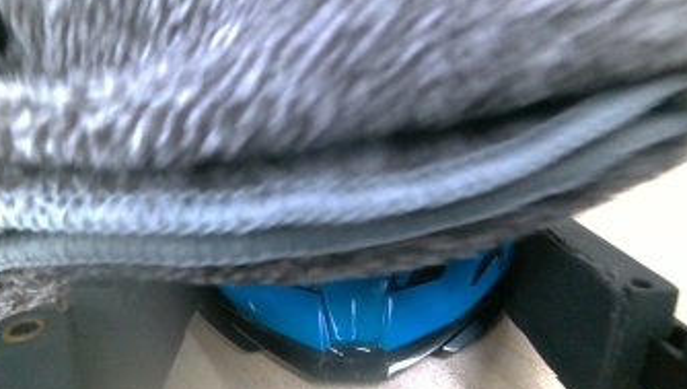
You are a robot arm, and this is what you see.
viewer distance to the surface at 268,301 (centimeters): 8.4
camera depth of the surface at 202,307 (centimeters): 9.6
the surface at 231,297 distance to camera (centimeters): 8.6
